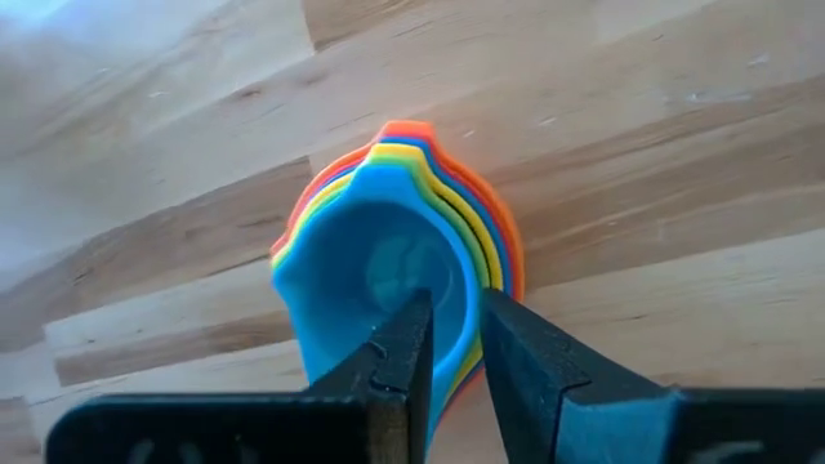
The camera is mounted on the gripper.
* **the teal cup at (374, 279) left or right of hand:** left
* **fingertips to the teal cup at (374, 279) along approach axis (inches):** 1.7
